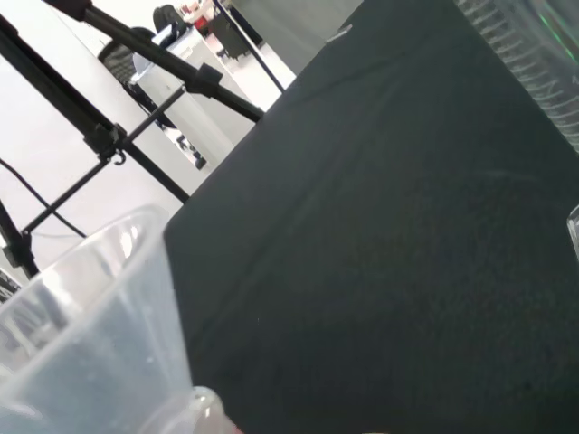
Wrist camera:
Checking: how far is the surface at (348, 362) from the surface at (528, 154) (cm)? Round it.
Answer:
14
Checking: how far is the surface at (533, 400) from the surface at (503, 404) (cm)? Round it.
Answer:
1
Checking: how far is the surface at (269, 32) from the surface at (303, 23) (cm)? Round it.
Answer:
30
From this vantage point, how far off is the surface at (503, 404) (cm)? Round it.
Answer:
18
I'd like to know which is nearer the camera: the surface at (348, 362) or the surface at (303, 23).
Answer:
surface at (348, 362)
